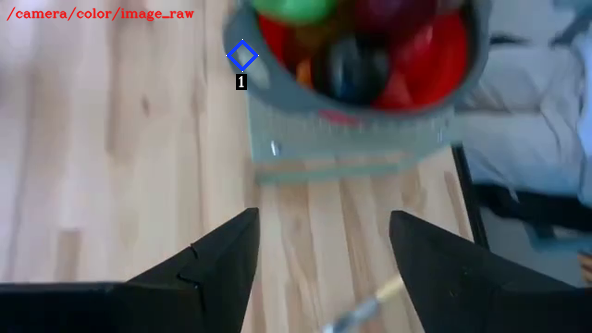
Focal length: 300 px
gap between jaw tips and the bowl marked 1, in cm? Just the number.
14.9
